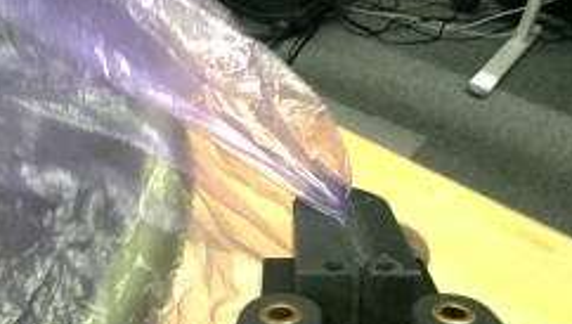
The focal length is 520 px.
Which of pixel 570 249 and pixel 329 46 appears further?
pixel 329 46

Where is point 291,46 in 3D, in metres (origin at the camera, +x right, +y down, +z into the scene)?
(0.020, -0.382, 1.728)

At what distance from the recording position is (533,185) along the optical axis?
129.9 cm

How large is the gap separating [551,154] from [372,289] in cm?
148.7

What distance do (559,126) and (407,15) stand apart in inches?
27.10

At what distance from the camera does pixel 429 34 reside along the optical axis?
1.822m

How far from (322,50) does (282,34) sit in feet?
0.472

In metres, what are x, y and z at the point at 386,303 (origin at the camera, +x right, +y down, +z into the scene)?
(0.015, 0.022, 0.078)

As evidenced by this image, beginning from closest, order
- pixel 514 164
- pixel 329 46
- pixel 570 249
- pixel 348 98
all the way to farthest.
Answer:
pixel 570 249, pixel 514 164, pixel 348 98, pixel 329 46

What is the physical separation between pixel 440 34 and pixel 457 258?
1.637m

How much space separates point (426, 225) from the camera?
1.140 feet

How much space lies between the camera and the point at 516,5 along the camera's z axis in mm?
1865

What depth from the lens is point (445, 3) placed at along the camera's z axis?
196.0 centimetres

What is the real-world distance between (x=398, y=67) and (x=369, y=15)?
1.064 feet

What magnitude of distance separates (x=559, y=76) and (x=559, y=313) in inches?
61.57

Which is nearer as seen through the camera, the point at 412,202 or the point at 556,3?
the point at 412,202

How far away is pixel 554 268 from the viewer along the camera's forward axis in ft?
1.063

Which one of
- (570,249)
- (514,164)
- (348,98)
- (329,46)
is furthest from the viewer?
(329,46)

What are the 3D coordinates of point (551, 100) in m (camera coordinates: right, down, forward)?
(0.807, -0.186, 1.557)

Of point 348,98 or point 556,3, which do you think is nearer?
point 348,98

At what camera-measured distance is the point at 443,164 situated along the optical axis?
1.355m

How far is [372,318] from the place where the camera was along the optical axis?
0.256ft

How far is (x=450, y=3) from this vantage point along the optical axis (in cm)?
195.8
